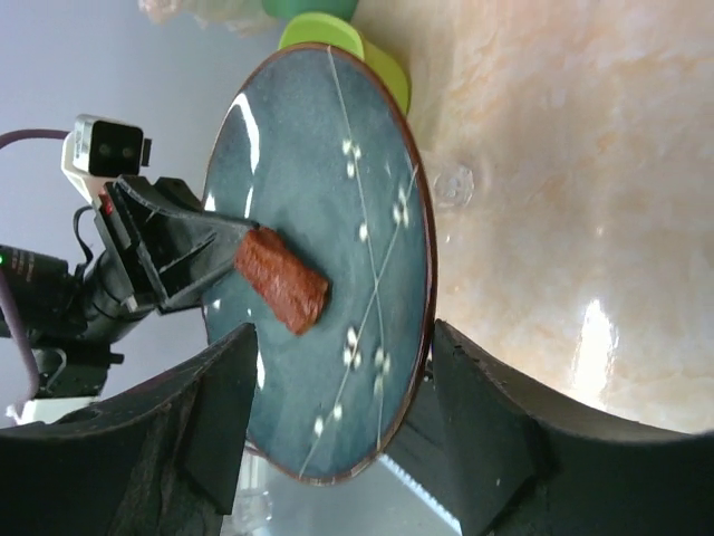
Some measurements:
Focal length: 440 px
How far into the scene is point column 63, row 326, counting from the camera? Roughly 33.3 cm
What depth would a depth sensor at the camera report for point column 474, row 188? Roughly 40.6 cm
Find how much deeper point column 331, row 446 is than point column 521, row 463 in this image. Roughly 12.5 cm
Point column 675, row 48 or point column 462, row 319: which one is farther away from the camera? Point column 462, row 319
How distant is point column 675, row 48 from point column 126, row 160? Roughly 38.0 cm
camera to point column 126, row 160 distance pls Roughly 33.1 cm
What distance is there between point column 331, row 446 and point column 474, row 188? Roughly 28.7 cm
